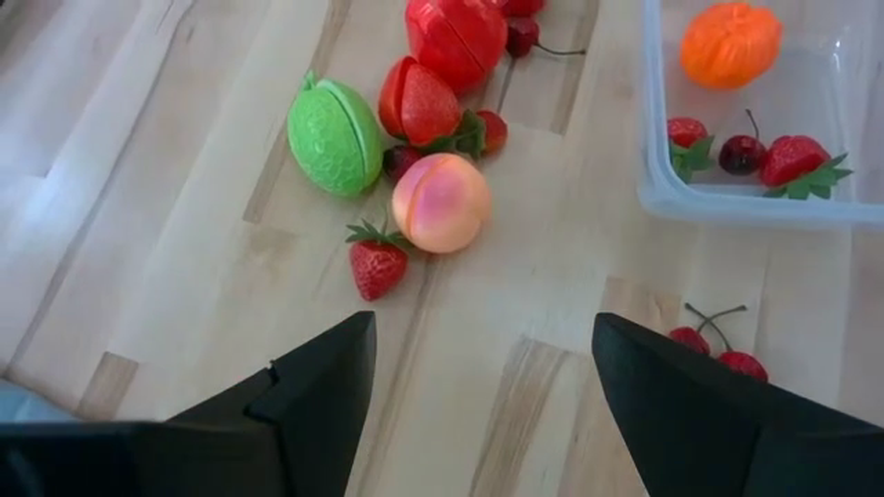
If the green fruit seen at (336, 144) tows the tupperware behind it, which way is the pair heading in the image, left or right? left
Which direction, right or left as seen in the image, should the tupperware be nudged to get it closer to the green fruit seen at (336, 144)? left
